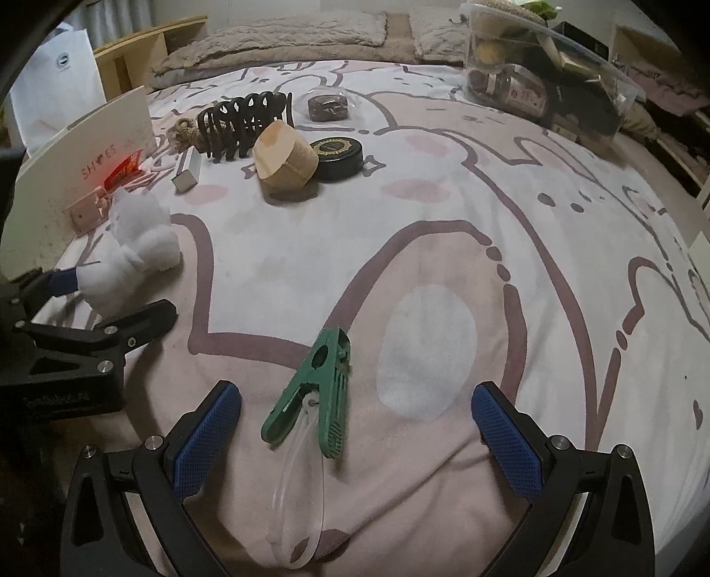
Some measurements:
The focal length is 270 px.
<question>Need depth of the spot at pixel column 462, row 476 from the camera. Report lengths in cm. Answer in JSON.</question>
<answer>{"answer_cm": 8.2}</answer>
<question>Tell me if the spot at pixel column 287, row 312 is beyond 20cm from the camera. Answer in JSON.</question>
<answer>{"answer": false}</answer>
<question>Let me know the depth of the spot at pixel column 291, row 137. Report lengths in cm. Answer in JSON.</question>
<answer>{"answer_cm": 16.1}</answer>
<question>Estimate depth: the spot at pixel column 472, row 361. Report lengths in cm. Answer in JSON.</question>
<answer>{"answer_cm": 11.1}</answer>
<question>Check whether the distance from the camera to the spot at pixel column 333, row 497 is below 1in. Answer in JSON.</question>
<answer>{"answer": false}</answer>
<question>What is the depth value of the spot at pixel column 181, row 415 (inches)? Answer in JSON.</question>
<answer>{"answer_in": 3.7}</answer>
